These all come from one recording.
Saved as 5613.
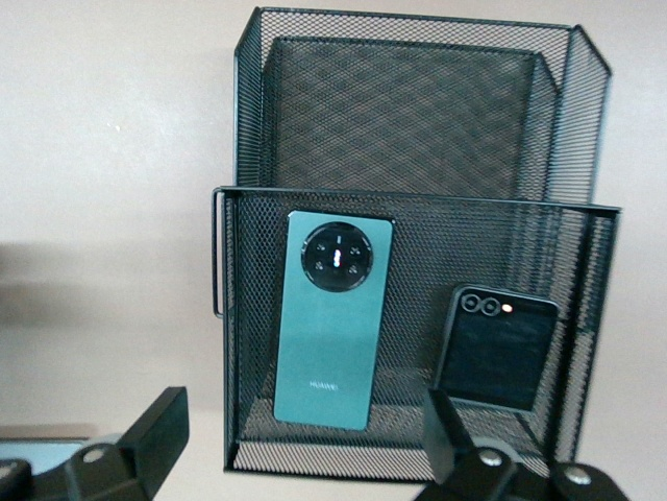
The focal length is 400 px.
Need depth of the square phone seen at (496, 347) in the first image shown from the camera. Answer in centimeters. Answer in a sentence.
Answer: It's 27.4 cm away.
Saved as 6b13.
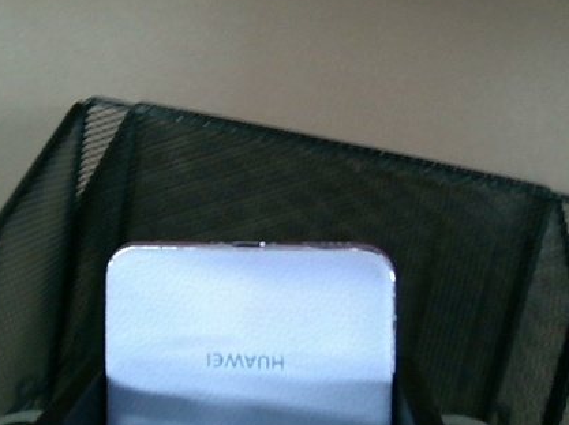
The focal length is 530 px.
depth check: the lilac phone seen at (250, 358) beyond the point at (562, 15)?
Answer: no
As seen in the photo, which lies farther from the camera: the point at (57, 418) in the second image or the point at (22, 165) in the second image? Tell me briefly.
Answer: The point at (22, 165) in the second image, by depth.
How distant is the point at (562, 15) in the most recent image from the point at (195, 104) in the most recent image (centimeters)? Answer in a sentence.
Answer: My estimate is 21.1 cm.
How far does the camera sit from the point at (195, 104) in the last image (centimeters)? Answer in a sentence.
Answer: It's roughly 29.4 cm from the lens.
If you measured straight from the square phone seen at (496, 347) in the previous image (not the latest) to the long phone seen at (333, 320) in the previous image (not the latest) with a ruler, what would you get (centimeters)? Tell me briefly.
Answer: Just about 11.3 cm.
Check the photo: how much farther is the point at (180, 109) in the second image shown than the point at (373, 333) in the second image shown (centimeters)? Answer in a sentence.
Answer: Depth difference is 16.0 cm.
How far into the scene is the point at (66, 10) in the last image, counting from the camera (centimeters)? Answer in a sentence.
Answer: The depth is 28.7 cm.
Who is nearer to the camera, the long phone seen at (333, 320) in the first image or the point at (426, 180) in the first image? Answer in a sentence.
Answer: It looks like the long phone seen at (333, 320) in the first image is nearer.
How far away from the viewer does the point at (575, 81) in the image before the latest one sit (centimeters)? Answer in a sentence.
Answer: The camera is 29.8 cm from the point at (575, 81) in the image before the latest one.
